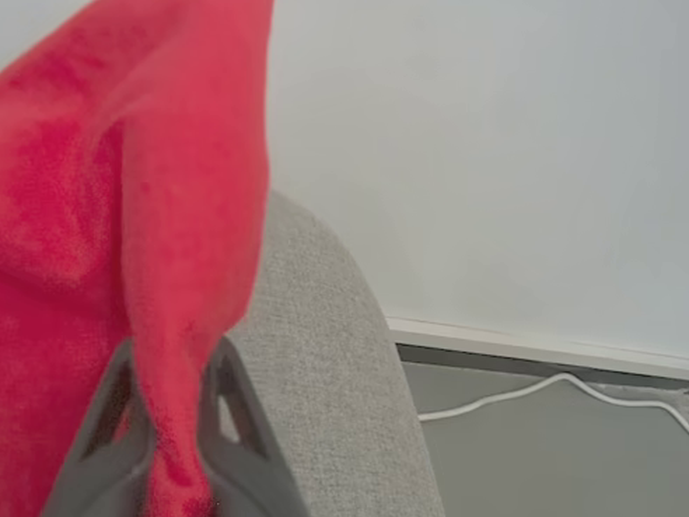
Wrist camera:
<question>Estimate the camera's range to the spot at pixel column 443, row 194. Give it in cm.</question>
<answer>50.8 centimetres or so.</answer>
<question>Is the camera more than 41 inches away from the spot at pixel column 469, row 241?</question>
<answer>no</answer>
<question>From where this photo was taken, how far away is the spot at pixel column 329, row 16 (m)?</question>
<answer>Maybe 0.382 metres.</answer>
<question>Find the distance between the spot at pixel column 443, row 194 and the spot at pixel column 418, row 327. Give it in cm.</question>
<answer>Just about 16.7 centimetres.</answer>
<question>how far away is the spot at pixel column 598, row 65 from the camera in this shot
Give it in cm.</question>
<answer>Estimated at 44.3 centimetres.</answer>
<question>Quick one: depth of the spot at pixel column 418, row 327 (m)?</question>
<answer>It's roughly 0.637 metres from the lens.</answer>
